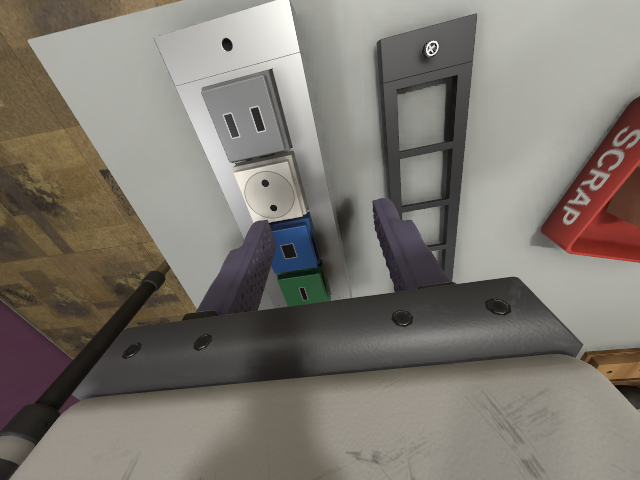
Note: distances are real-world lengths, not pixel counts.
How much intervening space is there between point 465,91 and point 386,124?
55 mm

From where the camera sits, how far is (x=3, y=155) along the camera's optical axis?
0.945m

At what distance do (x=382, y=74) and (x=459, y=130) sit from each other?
0.070 metres

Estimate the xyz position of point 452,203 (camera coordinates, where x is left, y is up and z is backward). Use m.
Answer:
(-0.115, 0.032, -0.215)

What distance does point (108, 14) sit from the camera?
0.718 meters

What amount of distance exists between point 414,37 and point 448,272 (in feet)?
0.667

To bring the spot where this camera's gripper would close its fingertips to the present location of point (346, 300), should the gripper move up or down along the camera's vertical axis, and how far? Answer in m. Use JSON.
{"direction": "down", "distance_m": 0.026}

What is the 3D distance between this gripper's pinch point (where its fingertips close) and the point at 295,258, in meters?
0.060

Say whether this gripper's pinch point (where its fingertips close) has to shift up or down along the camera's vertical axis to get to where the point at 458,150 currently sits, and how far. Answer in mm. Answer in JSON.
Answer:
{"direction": "up", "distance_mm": 59}

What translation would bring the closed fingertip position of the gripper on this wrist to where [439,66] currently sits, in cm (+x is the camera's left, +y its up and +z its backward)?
(-7.7, 10.4, -1.0)

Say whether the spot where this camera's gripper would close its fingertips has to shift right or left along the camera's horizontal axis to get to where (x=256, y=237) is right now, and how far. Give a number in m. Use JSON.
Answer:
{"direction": "left", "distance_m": 0.035}

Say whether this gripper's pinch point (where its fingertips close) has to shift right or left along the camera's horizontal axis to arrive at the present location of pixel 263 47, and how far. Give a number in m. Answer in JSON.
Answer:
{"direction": "left", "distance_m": 0.033}

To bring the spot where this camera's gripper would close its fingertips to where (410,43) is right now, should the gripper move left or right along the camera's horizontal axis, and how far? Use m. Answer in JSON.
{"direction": "right", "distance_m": 0.056}

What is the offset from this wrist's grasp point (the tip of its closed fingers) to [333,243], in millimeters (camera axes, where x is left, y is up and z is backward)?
(-10, -13, -60)

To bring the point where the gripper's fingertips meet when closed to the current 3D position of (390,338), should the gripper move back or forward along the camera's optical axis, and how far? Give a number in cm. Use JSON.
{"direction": "back", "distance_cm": 9.8}

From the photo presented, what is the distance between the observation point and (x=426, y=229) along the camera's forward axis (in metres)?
0.245

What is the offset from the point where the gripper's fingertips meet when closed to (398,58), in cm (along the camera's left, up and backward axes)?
(-5.0, 10.8, -0.8)

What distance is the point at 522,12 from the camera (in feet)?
0.517

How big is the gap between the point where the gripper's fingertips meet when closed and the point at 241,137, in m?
0.073

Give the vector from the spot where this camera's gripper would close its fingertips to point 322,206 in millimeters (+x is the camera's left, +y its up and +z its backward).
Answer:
(-1, 16, -42)
